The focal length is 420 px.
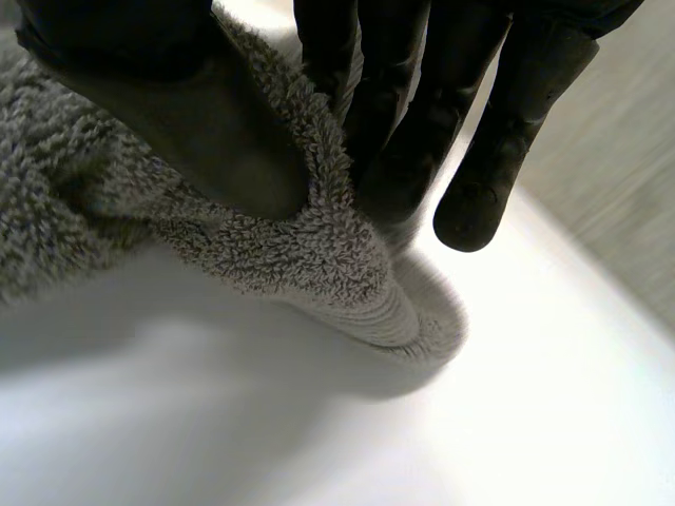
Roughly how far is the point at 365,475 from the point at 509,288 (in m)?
0.27

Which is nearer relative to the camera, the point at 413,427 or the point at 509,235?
the point at 413,427

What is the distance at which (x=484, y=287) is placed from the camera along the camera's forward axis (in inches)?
13.87

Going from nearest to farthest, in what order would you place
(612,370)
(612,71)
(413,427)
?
(413,427) < (612,370) < (612,71)

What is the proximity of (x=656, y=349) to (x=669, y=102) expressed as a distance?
333 millimetres

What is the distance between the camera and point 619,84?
59.9 cm

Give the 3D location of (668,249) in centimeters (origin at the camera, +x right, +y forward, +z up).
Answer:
(45.2, 55.6, 0.0)

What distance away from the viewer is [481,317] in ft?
1.01

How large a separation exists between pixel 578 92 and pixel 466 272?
46.8 centimetres

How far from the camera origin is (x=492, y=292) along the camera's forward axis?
352 mm

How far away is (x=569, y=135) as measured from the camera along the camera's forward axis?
0.65 meters

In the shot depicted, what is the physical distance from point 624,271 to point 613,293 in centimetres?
6.2

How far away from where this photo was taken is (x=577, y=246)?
637 mm

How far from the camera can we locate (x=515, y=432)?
23.4 cm

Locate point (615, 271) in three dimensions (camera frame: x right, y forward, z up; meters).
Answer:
(0.411, 0.601, -0.032)

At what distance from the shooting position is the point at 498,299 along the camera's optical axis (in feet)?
1.15

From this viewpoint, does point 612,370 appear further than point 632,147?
No

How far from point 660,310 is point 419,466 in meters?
0.56

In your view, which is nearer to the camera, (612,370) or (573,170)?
(612,370)

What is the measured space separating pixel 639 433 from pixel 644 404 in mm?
57

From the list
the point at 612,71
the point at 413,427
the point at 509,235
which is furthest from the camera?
the point at 612,71

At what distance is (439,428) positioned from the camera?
0.672 ft

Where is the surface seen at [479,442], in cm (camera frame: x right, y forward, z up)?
(7.5, 21.3, -10.0)
